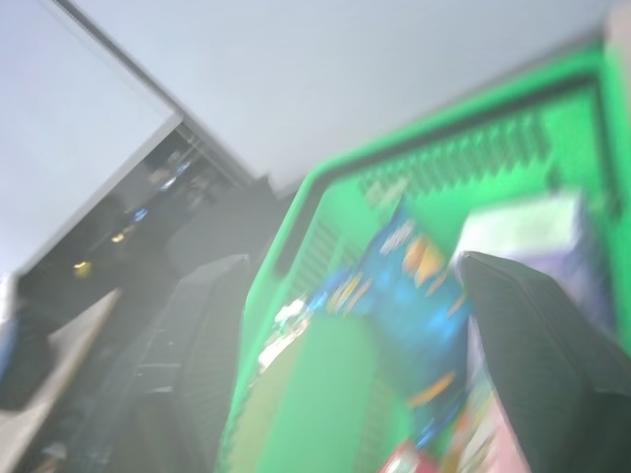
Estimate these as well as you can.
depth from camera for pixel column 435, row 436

28.4 cm

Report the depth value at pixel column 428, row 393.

30.3 cm

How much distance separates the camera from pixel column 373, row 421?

32.6 cm

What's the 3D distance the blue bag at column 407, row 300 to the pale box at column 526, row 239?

9.9 cm

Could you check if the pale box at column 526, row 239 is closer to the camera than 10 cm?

no

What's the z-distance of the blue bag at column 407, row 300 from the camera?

32.4 cm

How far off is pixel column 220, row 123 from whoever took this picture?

96.8 cm

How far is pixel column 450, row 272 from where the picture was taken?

32.5 cm

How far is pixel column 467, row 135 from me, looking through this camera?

32.2 cm

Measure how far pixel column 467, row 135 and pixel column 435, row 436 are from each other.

22.9 cm

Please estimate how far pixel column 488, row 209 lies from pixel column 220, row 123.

76.9 cm

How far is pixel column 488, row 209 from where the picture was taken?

34.3 cm

